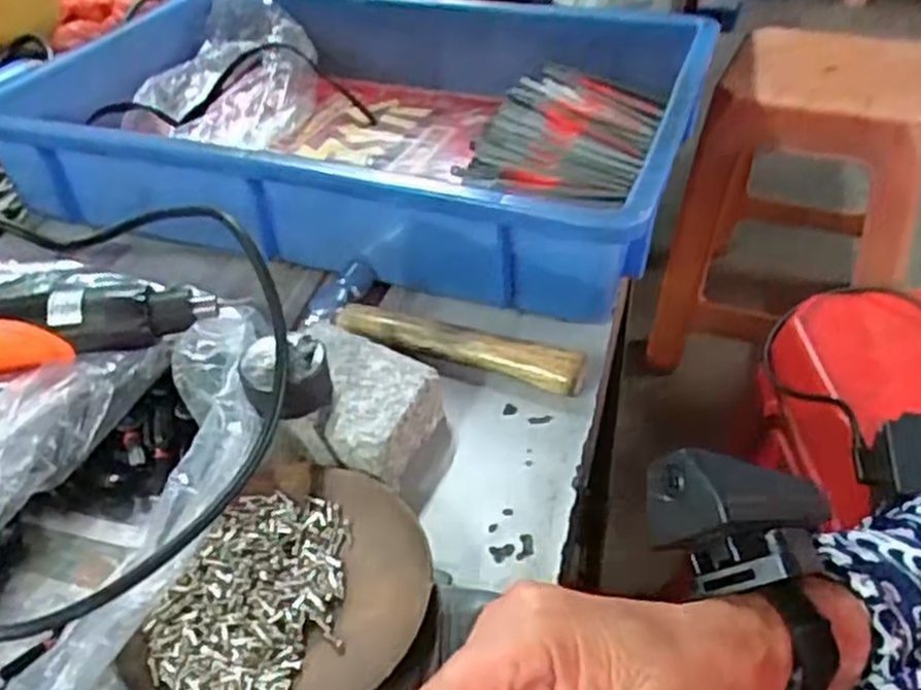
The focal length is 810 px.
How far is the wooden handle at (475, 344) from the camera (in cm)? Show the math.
Edges: (334, 320), (583, 377)
Actual span ≈ 13.1 cm
Span in pixels = sqrt((583 - 334)^2 + (377 - 320)^2) = 255 px
Depth = focal length * actual span / span in pixels = 810 * 13.1 / 255 = 41.6 cm
